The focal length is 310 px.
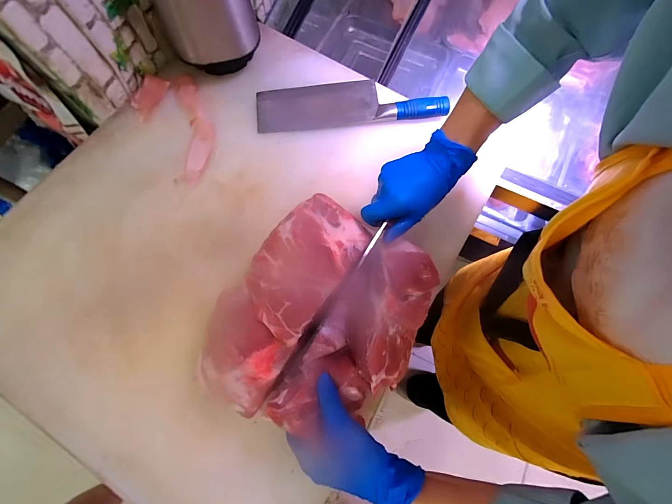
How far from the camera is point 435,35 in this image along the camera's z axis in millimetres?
1079

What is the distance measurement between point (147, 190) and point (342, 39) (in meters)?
0.754

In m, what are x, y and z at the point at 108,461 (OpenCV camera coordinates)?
(-0.273, 0.252, 0.372)

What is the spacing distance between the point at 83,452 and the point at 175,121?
47.6cm

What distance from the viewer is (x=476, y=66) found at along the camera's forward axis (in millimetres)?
327

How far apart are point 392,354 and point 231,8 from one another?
52.0 centimetres

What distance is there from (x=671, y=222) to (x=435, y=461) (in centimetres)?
114.8

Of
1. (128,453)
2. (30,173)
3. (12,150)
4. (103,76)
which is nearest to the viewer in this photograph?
(128,453)

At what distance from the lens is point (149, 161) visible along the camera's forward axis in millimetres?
489

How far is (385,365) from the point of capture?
0.334m

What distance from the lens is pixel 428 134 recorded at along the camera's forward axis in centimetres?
52.2

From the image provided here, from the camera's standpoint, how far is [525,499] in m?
0.255

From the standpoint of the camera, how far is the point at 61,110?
490 mm

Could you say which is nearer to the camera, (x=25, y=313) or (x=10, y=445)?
(x=25, y=313)

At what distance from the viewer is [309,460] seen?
321mm

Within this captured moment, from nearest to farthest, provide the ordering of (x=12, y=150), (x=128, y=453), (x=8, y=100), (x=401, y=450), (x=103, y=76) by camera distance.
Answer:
(x=128, y=453), (x=103, y=76), (x=8, y=100), (x=12, y=150), (x=401, y=450)

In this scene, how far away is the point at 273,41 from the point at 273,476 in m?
0.710

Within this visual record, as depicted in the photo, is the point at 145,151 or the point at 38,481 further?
the point at 38,481

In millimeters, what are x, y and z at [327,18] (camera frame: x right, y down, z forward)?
(-26, -712, 945)

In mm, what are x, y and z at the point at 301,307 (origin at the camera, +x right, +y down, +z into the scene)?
(-39, 62, 344)

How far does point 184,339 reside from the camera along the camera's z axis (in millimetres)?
441

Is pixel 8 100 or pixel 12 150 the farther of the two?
pixel 12 150

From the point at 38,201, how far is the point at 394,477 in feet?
1.902
